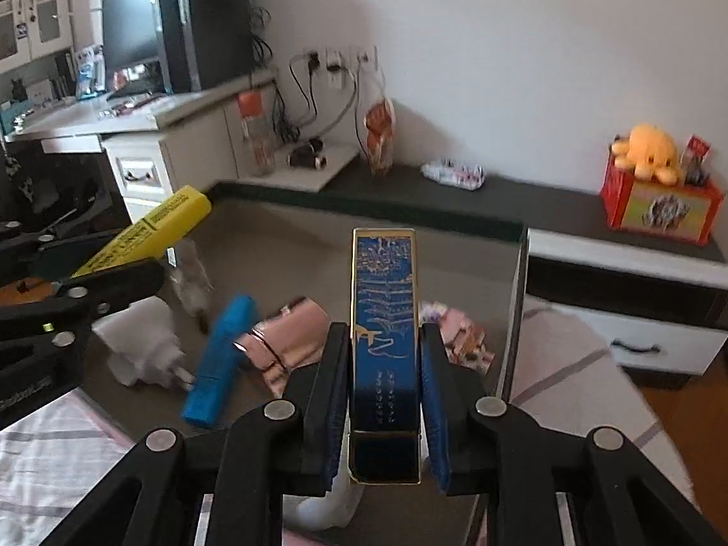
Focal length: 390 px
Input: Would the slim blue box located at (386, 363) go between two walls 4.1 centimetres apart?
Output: Yes
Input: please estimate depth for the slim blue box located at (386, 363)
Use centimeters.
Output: Approx. 10.1 centimetres
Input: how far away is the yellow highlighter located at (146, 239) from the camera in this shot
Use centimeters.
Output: Approx. 15.6 centimetres
